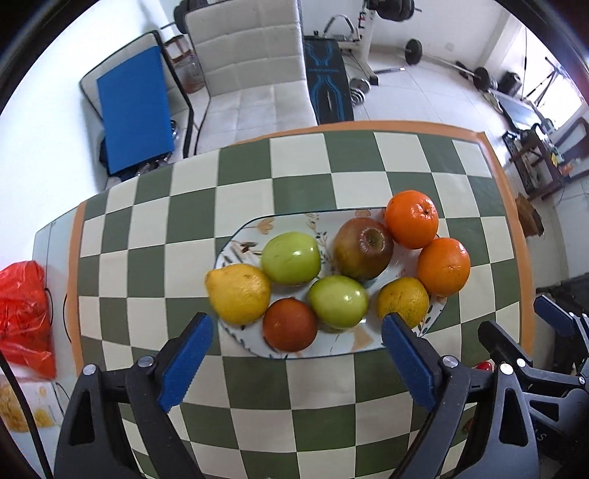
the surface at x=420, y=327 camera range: 220 mm
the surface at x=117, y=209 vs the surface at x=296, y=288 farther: The surface at x=117, y=209
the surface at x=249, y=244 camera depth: 259 mm
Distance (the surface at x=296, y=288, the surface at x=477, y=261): 269 mm
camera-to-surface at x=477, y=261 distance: 254 mm
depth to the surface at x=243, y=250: 257 mm
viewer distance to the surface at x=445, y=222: 269 mm
